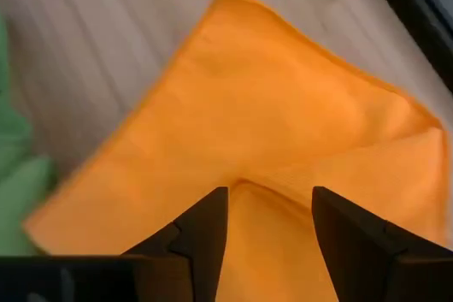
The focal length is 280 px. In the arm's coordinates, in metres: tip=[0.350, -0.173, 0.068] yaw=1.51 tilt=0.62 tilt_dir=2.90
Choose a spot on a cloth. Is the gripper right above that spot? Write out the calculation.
Cloth: at (262, 119)
Going straight down, the gripper lands at: (250, 205)
Gap right in the image: about 0.008 m
Gap up in the image: about 0.059 m
Image right, in the arm's axes = (cos(yaw), sin(yaw)) = (cos(1.51), sin(1.51)) = (0.061, 0.998)
Image up, in the arm's axes = (-sin(yaw), cos(yaw)) = (-0.998, 0.061)
Move = gap right * image right + gap up * image up = 0.008 * (0.061, 0.998) + 0.059 * (-0.998, 0.061) = (-0.058, 0.012) m
Goal = tip + move = (0.350, -0.173) + (-0.058, 0.012) = (0.292, -0.161) m
Distance to move = sqrt((-0.058)^2 + 0.012^2) = 0.059 m
Lined up (within 0.02 m)? 0.059 >= 0.02, so no
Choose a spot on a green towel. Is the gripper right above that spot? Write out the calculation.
Green towel: at (14, 173)
Going straight down, the gripper lands at: (250, 205)
Gap right in the image: about -0.127 m
Gap up in the image: about 0.013 m
Image right, in the arm's axes = (cos(yaw), sin(yaw)) = (cos(1.51), sin(1.51)) = (0.061, 0.998)
Image up, in the arm's axes = (-sin(yaw), cos(yaw)) = (-0.998, 0.061)
Move = gap right * image right + gap up * image up = -0.127 * (0.061, 0.998) + 0.013 * (-0.998, 0.061) = (-0.021, -0.126) m
Goal = tip + move = (0.350, -0.173) + (-0.021, -0.126) = (0.329, -0.299) m
Distance to move = sqrt((-0.021)^2 + (-0.126)^2) = 0.128 m
Lined up (within 0.02 m)? 0.128 >= 0.02, so no
